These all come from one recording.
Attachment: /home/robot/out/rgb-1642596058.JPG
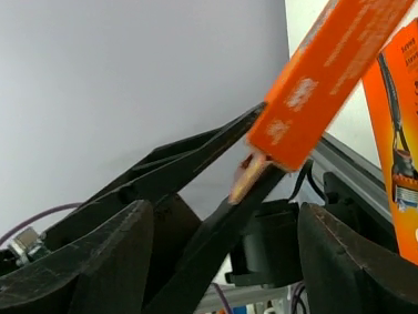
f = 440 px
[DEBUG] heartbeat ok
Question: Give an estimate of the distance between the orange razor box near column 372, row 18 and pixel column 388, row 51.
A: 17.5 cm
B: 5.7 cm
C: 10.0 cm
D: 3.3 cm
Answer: A

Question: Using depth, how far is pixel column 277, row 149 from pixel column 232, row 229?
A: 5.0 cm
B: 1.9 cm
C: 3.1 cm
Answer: A

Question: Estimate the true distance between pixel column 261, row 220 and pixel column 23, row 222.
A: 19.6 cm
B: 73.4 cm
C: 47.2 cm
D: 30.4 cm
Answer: C

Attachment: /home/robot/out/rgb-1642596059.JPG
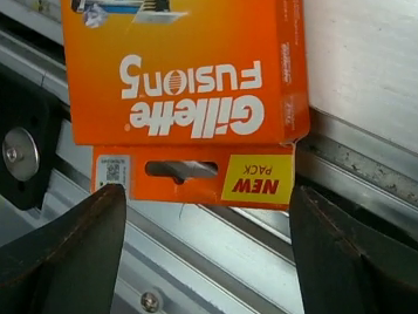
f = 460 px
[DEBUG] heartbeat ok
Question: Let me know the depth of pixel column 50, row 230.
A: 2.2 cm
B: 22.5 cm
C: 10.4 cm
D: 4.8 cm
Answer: C

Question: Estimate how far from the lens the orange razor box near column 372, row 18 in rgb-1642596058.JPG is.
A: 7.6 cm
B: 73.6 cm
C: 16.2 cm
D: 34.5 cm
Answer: C

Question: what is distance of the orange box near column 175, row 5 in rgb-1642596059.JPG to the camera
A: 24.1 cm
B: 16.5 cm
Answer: B

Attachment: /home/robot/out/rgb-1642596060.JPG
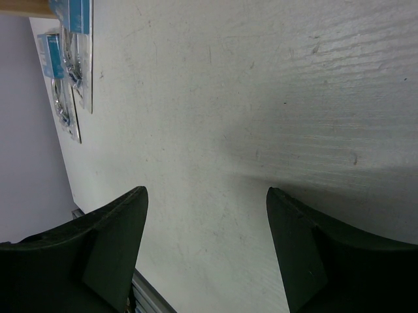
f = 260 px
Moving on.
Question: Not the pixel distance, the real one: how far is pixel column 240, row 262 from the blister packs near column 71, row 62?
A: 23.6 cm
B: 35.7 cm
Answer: B

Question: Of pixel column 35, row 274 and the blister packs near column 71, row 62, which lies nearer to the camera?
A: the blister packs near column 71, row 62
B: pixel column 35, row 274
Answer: B

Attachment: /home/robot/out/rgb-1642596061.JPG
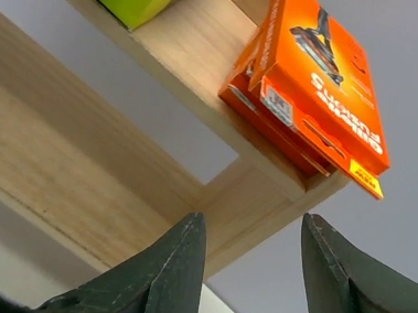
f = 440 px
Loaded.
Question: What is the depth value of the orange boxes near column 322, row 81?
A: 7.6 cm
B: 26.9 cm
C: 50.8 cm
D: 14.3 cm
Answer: B

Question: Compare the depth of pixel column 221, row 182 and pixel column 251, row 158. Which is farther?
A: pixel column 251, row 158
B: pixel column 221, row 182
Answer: B

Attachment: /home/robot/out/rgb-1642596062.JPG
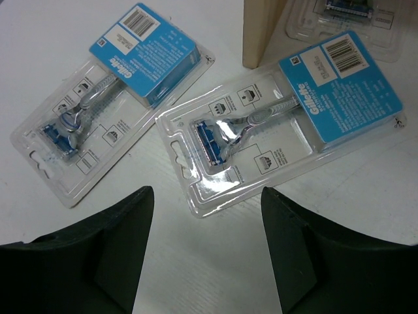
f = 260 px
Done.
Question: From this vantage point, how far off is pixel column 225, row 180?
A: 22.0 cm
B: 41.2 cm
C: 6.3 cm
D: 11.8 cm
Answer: A

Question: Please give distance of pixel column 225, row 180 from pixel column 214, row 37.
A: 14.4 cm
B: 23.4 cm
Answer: A

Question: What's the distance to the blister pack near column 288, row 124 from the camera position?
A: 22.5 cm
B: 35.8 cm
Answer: A

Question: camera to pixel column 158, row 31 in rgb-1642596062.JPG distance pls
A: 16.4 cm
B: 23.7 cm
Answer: B

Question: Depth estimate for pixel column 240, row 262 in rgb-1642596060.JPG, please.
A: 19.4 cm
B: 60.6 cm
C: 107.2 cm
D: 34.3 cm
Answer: A

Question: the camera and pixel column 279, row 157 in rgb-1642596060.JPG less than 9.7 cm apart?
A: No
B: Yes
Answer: A

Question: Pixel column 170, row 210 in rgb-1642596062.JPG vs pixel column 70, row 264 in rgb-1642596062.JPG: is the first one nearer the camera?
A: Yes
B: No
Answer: B

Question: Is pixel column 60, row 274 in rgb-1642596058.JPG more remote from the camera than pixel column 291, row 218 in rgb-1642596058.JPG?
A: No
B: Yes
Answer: A

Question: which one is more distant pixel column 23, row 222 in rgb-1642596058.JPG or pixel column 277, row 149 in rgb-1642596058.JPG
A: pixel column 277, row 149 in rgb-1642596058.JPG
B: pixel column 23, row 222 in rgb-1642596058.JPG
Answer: B

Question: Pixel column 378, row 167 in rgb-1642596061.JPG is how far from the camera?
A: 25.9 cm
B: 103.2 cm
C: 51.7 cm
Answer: A

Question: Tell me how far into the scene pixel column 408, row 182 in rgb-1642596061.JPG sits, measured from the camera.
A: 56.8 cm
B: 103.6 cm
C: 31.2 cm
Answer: A

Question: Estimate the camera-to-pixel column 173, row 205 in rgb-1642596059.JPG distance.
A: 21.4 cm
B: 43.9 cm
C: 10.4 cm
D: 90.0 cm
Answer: A

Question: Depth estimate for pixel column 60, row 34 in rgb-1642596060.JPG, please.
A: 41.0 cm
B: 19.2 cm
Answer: A

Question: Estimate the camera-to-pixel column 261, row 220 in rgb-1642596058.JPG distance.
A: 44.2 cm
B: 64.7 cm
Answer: A

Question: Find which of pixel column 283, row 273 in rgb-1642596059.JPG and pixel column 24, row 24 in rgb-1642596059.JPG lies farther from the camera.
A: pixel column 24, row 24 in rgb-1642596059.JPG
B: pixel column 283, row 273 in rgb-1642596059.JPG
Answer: A

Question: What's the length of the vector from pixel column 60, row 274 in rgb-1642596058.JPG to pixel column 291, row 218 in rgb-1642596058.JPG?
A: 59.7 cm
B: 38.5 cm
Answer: B

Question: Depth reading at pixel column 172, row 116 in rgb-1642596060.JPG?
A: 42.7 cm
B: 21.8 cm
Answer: B

